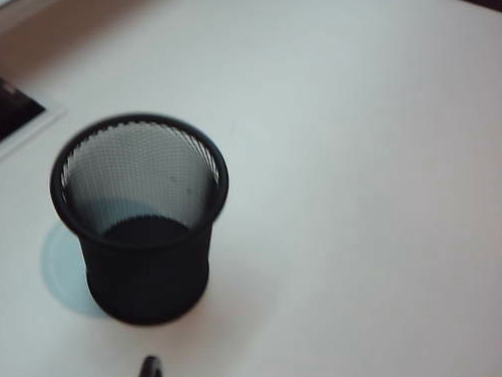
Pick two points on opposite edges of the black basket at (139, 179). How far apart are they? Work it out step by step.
Actual span ≈ 12.8 cm
Opposite edges: (112, 119), (191, 306)
Span in the image = √((191 − 112)² + (306 − 119)²) = 203 px
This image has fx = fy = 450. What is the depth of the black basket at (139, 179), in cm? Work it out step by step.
Depth = focal length × actual span ÷ span in the image = 450 × 12.8 ÷ 203 = 28.4 cm
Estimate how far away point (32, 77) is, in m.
0.41
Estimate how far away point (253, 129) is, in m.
0.39
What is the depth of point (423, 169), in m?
0.37
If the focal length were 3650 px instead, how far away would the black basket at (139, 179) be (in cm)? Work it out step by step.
Depth = focal length × actual span ÷ span in the image = 3650 × 12.8 ÷ 203 = 230.1 cm
